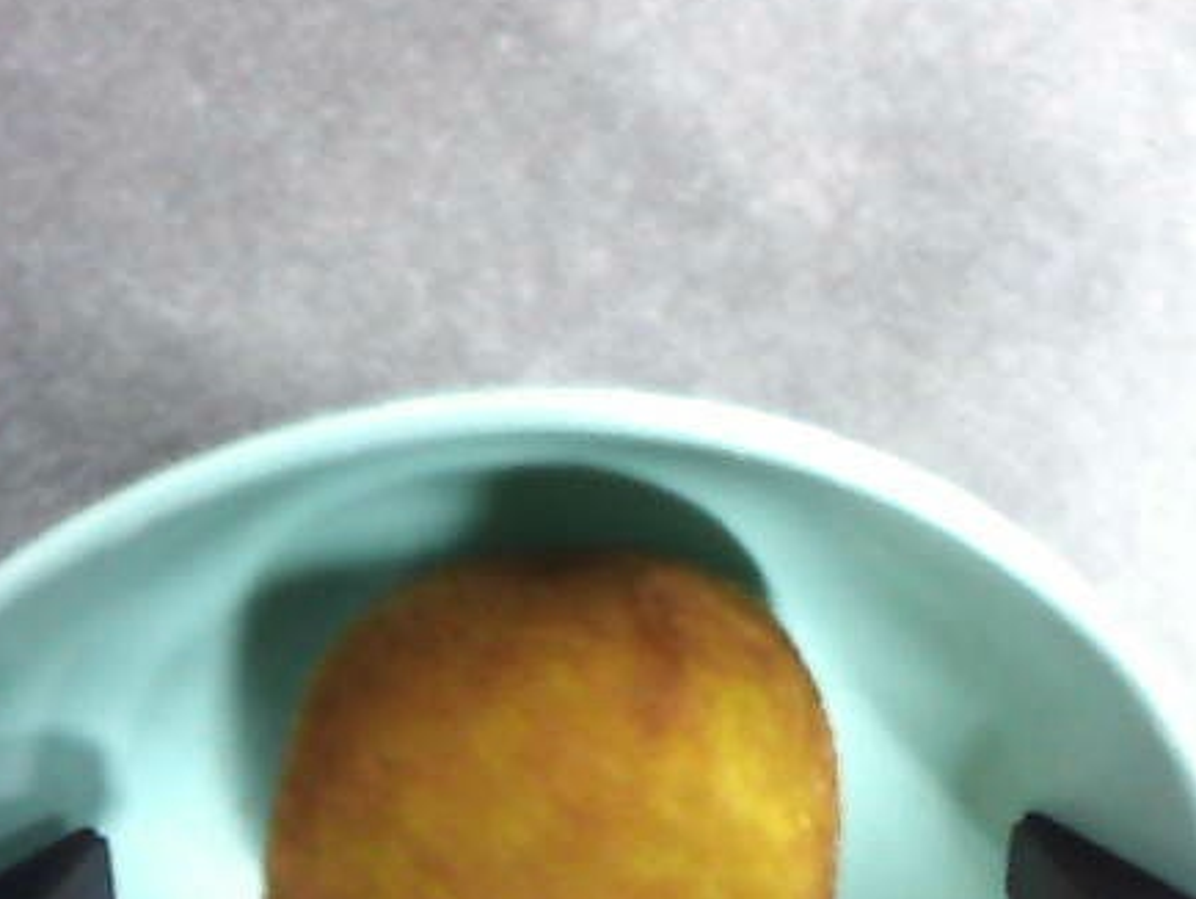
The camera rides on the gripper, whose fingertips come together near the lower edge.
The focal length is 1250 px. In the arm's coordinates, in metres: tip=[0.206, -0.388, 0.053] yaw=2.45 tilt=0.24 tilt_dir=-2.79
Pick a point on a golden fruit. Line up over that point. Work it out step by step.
Golden fruit: at (547, 872)
Spot straight below the gripper: (576, 855)
Gap right in the image ~ -0.004 m
Gap up in the image ~ 0.003 m
Image right, in the arm's axes = (cos(yaw), sin(yaw)) = (cos(2.45), sin(2.45)) = (-0.770, 0.638)
Image up, in the arm's axes = (-sin(yaw), cos(yaw)) = (-0.638, -0.770)
Move = gap right * image right + gap up * image up = -0.004 * (-0.770, 0.638) + 0.003 * (-0.638, -0.770) = (0.001, -0.005) m
New position = tip + move = (0.206, -0.388) + (0.001, -0.005) = (0.207, -0.393) m
Distance to move = sqrt(0.001**2 + (-0.005)**2) = 0.005 m
Already lined up (within 0.02 m)? 0.005 < 0.02, so yes
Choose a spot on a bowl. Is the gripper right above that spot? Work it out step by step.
Bowl: at (960, 583)
Spot straight below the gripper: (576, 855)
Gap right in the image ~ 0.038 m
Gap up in the image ~ 0.026 m
Image right, in the arm's axes = (cos(yaw), sin(yaw)) = (cos(2.45), sin(2.45)) = (-0.770, 0.638)
Image up, in the arm's axes = (-sin(yaw), cos(yaw)) = (-0.638, -0.770)
Move = gap right * image right + gap up * image up = 0.038 * (-0.770, 0.638) + 0.026 * (-0.638, -0.770) = (-0.046, 0.004) m
New position = tip + move = (0.206, -0.388) + (-0.046, 0.004) = (0.160, -0.384) m
Distance to move = sqrt((-0.046)**2 + 0.004**2) = 0.046 m
Lined up (within 0.02 m)? 0.046 >= 0.02, so no
